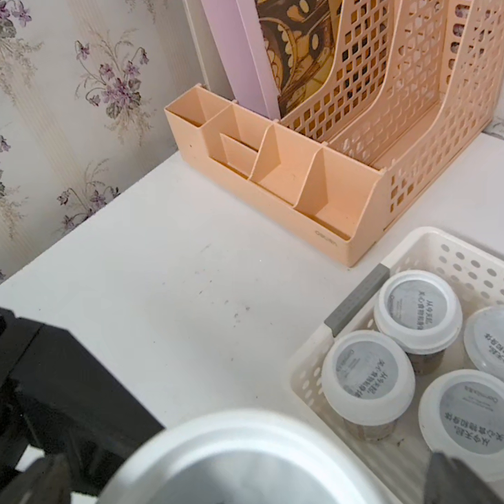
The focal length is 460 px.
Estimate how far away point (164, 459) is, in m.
0.10
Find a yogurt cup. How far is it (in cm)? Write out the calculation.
Position in the image: (368, 383)
Edges: (334, 409), (405, 356)
Size in pixels = sqrt((405 - 334)^2 + (409 - 356)^2) = 89 px
True size: about 6.9 cm
Distance = focal length * true size / size in pixels = 460 * 6.9 / 89 = 35.7 cm
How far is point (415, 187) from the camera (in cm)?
56.5
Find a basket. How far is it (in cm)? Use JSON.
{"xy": [332, 167], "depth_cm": 54.6}
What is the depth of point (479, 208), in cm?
55.6
